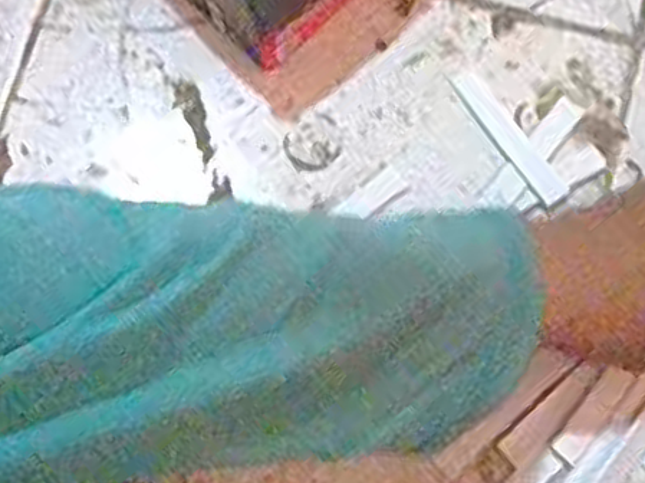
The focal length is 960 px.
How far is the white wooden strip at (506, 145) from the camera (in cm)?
48.0
